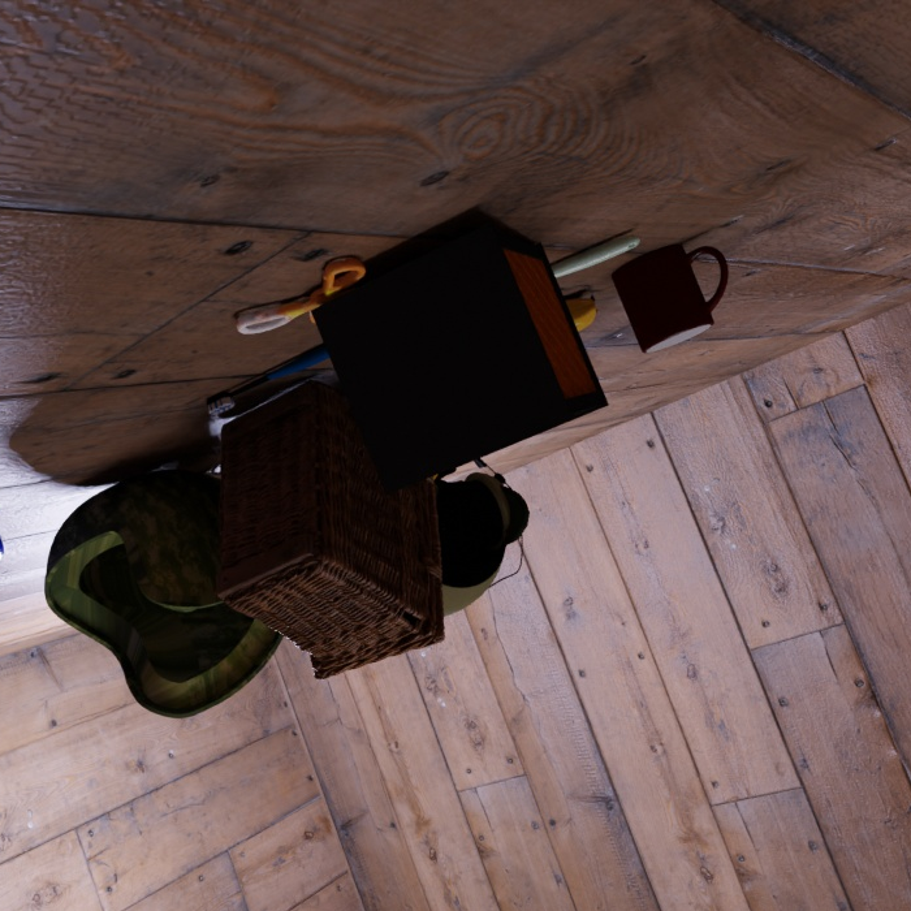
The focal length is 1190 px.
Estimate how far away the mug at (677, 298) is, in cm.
115.7
